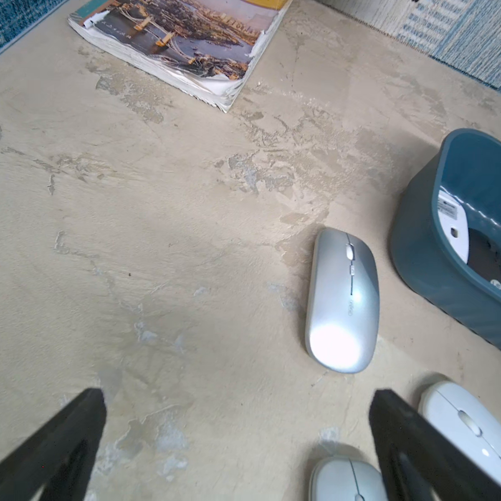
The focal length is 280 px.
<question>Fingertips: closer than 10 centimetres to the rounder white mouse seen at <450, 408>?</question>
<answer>nope</answer>
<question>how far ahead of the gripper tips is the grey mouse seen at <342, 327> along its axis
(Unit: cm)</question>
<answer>9.0 centimetres</answer>
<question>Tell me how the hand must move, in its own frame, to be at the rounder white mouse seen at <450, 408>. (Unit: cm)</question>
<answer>right by 15.2 centimetres / down by 10.4 centimetres / forward by 6.9 centimetres</answer>
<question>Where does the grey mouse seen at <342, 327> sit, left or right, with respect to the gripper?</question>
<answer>right</answer>
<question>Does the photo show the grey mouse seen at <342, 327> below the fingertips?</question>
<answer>nope</answer>
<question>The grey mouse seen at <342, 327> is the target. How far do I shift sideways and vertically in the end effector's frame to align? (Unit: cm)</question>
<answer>right by 7.1 centimetres / down by 5.2 centimetres</answer>
